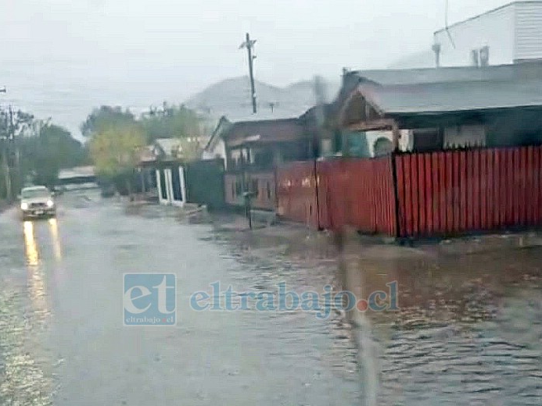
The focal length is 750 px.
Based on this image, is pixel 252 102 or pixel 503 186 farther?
pixel 252 102

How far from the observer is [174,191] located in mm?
41969

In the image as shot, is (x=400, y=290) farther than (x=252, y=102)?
No

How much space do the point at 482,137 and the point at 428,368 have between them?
14480 mm

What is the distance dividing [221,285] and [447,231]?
5677mm

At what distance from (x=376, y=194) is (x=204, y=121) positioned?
50.6m

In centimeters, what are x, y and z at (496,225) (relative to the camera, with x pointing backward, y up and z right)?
(-1581, -47, 473)

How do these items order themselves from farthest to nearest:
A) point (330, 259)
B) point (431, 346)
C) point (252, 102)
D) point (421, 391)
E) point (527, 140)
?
1. point (252, 102)
2. point (527, 140)
3. point (330, 259)
4. point (431, 346)
5. point (421, 391)

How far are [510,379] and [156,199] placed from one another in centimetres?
4489

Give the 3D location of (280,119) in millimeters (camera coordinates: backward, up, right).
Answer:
(-34375, 3839, 428)

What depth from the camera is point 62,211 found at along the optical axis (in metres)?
40.9

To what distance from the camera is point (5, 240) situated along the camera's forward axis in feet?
79.2

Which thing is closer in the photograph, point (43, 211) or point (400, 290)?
point (400, 290)

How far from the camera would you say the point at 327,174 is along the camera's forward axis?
1889 cm

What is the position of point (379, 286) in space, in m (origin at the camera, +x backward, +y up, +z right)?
(-11.11, -1.23, 1.60)

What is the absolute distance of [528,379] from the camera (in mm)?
6352

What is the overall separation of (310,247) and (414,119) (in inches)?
153

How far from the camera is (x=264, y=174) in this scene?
85.6 ft

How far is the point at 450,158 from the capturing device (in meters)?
15.6

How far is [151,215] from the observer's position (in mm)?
33000

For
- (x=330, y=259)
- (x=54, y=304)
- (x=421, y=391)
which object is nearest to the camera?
(x=421, y=391)

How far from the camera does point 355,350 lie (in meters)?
7.56

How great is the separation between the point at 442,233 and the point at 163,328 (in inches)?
319
